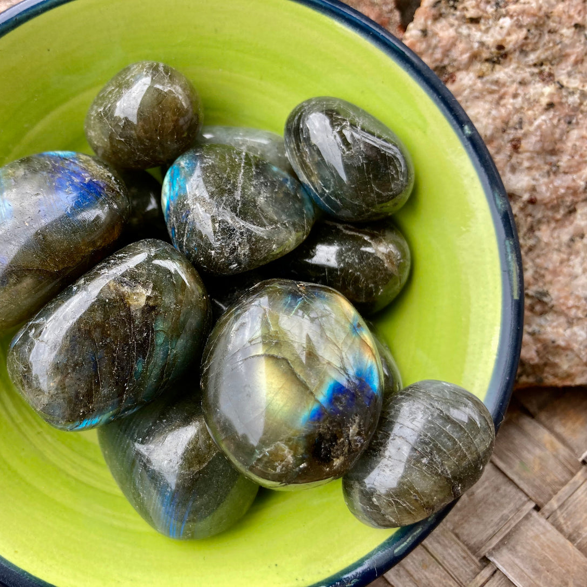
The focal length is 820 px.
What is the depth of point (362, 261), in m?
0.157
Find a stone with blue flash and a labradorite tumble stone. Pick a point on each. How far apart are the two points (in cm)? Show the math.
Stone with blue flash: at (26, 240), depth ≈ 14.5 cm
Labradorite tumble stone: at (292, 384), depth ≈ 13.5 cm
Difference across the image ≈ 5.2 cm
Depth difference = 14.5 − 13.5 = 1.0 cm
Distance = √(difference across the image² + depth difference²) = √(5.2² + 1.0²) = 5.3 cm
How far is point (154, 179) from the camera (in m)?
0.174
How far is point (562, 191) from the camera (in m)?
0.176
